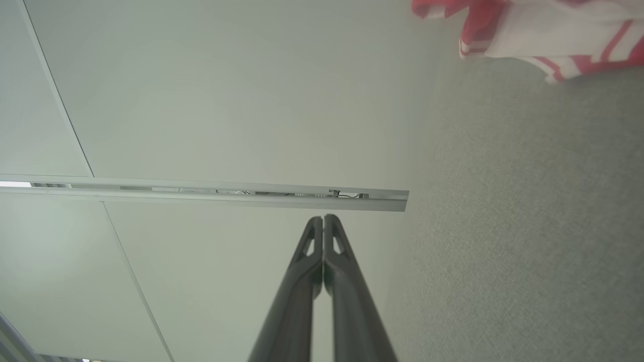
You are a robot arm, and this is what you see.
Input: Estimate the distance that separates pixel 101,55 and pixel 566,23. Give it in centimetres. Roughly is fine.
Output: approx. 83 cm
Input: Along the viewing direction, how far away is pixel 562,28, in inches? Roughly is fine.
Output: approx. 7 in
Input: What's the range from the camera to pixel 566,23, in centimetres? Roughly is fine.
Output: approx. 17 cm
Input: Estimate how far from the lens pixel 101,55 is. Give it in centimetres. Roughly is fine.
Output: approx. 56 cm
